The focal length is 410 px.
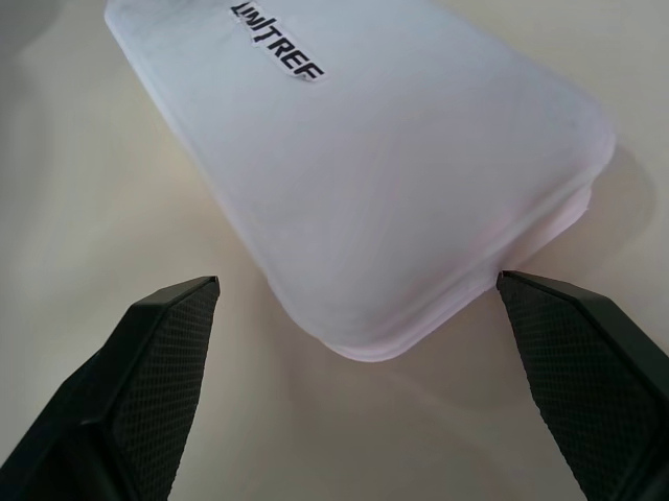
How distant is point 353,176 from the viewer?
97 millimetres

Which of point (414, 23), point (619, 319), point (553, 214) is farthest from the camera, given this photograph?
point (414, 23)

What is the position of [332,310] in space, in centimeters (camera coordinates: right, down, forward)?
(0.1, 1.2, 8.5)

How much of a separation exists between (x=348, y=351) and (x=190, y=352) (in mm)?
32

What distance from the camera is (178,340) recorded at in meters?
0.08

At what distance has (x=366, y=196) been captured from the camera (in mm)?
93

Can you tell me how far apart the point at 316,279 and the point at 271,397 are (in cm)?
3.5

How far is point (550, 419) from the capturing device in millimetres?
80

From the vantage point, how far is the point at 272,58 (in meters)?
0.13

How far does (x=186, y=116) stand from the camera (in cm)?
12.2

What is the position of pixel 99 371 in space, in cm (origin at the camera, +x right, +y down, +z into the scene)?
(-3.4, 1.8, 6.0)

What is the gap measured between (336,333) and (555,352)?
0.04 meters

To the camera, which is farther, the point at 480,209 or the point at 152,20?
the point at 152,20

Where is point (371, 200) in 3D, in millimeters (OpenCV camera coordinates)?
(10, -11, 93)

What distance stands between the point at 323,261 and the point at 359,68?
0.201 feet

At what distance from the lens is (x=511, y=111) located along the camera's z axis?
95mm

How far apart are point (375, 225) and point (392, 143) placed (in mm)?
23

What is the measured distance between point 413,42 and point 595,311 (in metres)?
0.09

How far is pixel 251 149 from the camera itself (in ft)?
0.36

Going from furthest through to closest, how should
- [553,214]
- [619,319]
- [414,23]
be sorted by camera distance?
[414,23] > [553,214] > [619,319]

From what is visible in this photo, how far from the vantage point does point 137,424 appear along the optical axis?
6.1cm

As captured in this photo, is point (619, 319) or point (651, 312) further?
point (651, 312)

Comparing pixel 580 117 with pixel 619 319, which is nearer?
pixel 619 319
